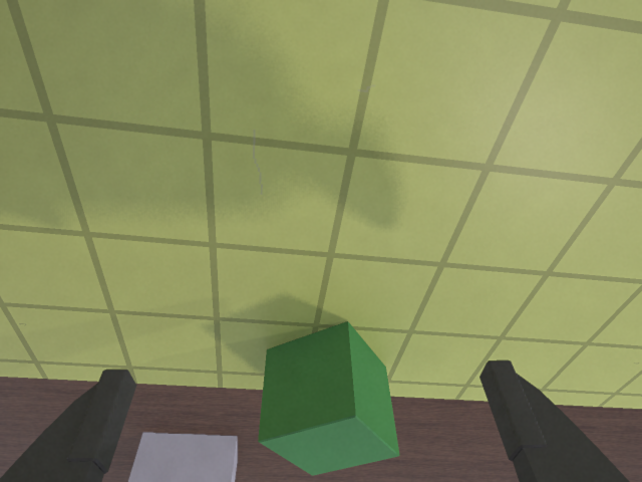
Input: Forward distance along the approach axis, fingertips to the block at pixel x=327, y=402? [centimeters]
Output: 1.2 centimeters
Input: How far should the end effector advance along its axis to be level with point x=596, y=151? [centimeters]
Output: 4.5 centimeters
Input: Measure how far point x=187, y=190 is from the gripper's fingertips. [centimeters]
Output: 6.9 centimeters
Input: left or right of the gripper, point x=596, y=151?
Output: right
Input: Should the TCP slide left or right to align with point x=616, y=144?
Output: right
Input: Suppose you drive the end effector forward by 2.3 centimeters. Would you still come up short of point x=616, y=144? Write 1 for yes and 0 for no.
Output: 1
